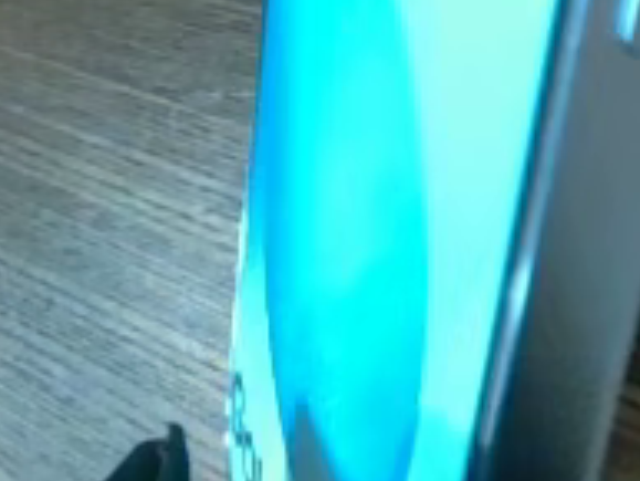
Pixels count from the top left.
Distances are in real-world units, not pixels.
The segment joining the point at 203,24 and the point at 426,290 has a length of seven centimetres.
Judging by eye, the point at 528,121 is six centimetres from the camera.
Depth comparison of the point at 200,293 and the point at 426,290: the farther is the point at 200,293.
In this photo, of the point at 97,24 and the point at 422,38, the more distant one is the point at 97,24.
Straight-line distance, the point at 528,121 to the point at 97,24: nine centimetres.
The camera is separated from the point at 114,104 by fourteen centimetres.
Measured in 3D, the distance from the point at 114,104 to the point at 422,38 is eight centimetres.
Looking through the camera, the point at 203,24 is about thirteen centimetres away.
